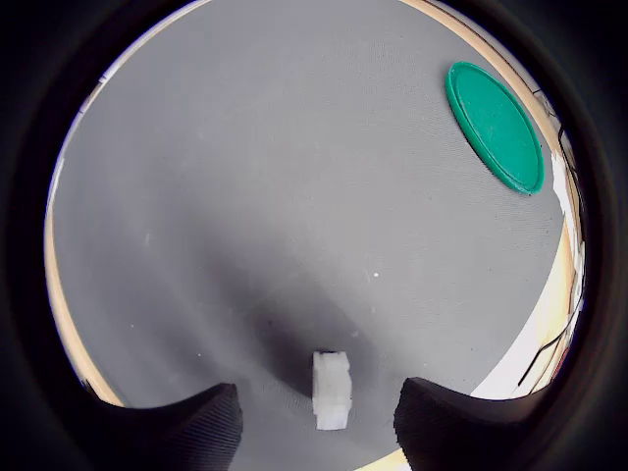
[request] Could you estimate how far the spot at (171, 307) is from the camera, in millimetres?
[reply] The spot at (171, 307) lies at roughly 94mm from the camera.
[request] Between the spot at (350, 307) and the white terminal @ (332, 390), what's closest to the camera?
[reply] Depth-wise, of the spot at (350, 307) and the white terminal @ (332, 390), the nearer is the white terminal @ (332, 390).
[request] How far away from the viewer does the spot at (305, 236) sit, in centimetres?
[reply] The spot at (305, 236) appears at a camera distance of 9.5cm.
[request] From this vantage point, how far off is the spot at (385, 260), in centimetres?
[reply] The spot at (385, 260) lies at roughly 9.6cm from the camera.
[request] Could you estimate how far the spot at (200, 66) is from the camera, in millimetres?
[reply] The depth of the spot at (200, 66) is 94mm.
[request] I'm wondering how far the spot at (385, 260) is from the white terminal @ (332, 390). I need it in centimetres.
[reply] A string stretched from the white terminal @ (332, 390) to the spot at (385, 260) would measure 4.9cm.
